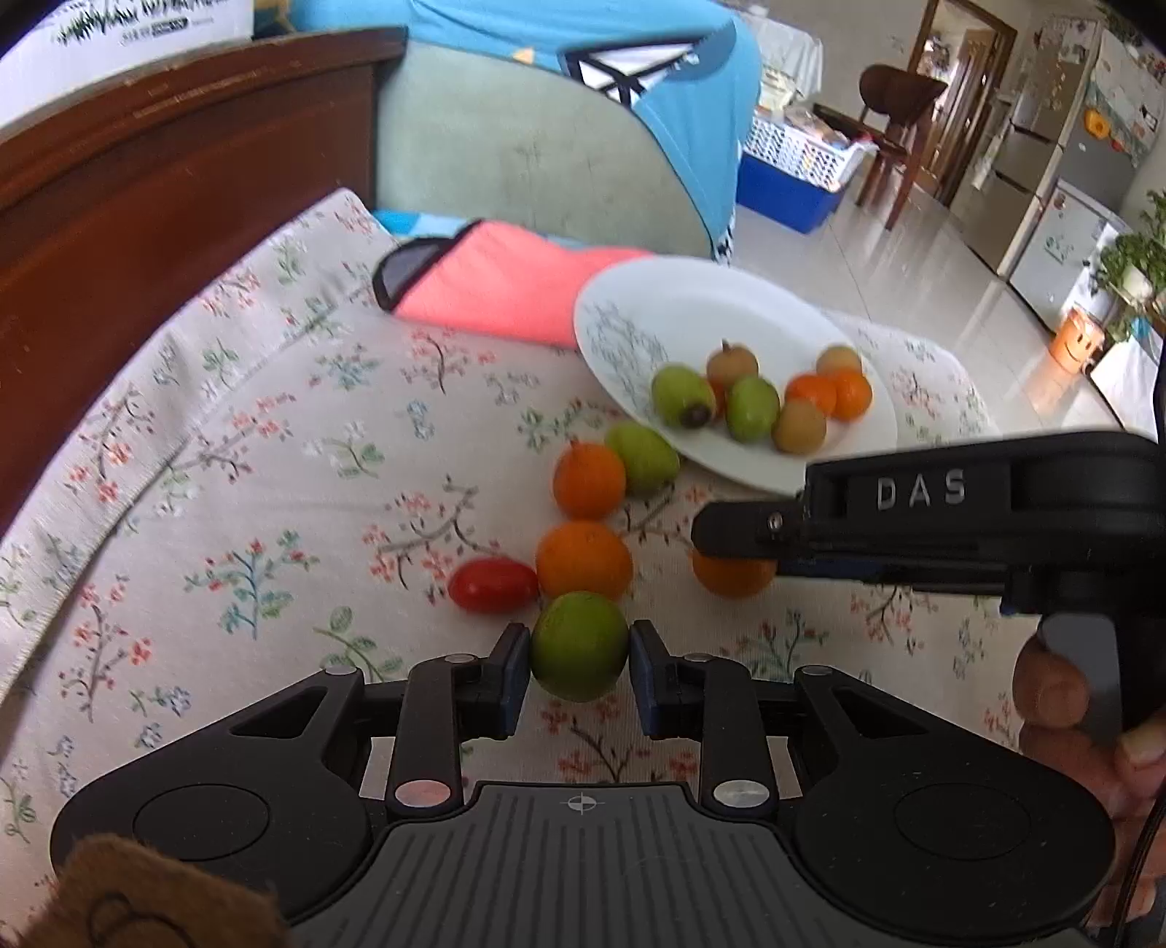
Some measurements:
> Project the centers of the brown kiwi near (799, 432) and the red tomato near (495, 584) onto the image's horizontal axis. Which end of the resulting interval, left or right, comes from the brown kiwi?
right
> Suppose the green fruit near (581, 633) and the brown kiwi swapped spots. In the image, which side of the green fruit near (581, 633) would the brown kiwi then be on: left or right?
left
